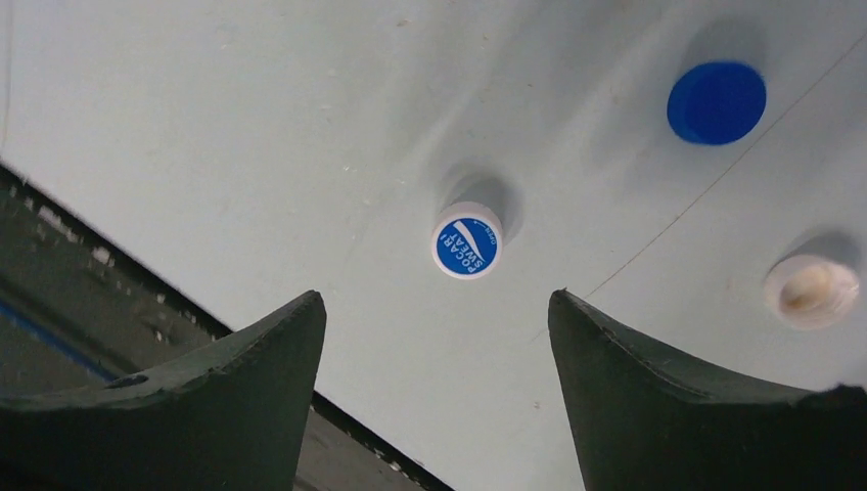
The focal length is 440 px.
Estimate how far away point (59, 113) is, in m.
0.184
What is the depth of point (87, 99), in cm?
18.1
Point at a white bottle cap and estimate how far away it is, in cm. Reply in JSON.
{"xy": [467, 232], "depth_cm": 17.4}
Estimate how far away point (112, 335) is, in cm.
21.6
